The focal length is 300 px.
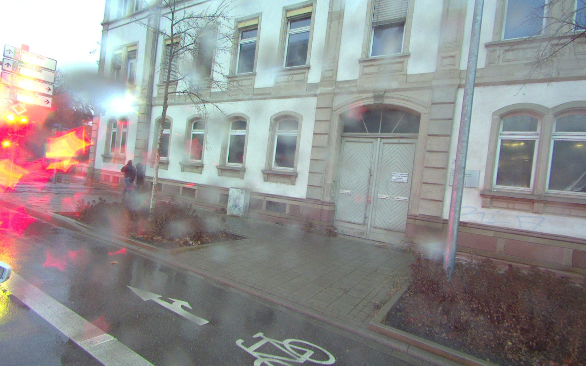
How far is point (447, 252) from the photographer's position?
7.91 m

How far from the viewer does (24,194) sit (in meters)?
11.6

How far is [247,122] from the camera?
1181cm

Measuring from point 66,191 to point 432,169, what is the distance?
1613cm

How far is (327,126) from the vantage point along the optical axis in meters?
9.95

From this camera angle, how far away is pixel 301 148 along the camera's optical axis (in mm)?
10485

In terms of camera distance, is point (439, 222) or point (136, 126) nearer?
point (439, 222)

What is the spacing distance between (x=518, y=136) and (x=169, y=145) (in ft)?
44.0

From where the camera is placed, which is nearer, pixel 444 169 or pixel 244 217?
pixel 444 169

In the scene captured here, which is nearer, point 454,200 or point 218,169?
point 454,200

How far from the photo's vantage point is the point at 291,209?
10.5 metres

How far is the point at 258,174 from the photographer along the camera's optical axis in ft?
37.6

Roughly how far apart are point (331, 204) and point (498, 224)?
15.0 feet

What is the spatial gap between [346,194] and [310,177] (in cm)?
130

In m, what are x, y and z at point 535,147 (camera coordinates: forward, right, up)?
(7.26, 5.81, 1.02)

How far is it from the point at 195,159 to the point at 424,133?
964cm

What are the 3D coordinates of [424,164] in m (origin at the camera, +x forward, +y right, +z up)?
(8.38, 3.62, 0.72)

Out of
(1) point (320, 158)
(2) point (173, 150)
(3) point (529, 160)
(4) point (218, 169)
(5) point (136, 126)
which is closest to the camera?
(3) point (529, 160)

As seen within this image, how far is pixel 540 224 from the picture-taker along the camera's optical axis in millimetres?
7037

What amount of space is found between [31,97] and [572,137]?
1958 centimetres

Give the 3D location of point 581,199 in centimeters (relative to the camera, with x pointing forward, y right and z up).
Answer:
(680, 649, -18)

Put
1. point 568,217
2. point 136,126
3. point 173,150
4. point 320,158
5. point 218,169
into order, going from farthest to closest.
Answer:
point 136,126 → point 173,150 → point 218,169 → point 320,158 → point 568,217

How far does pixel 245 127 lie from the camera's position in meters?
12.0
